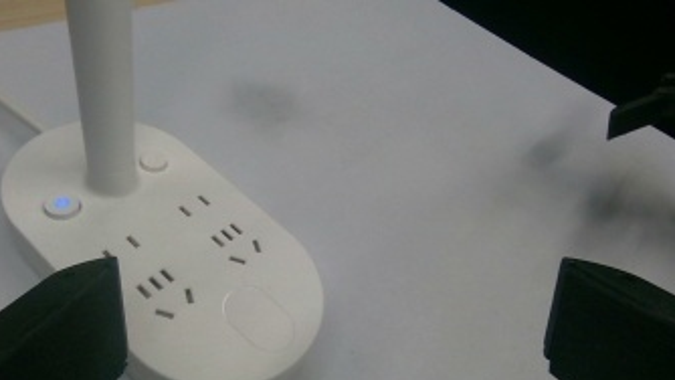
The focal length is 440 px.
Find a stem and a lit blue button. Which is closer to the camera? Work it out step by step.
Stem: pixel (102, 91), depth ≈ 17.2 cm
Lit blue button: pixel (61, 207), depth ≈ 20.2 cm
Depths: 17.2 < 20.2
Closer to the camera: stem
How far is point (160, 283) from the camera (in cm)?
19.3
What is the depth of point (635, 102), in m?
0.325
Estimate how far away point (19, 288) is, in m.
0.208
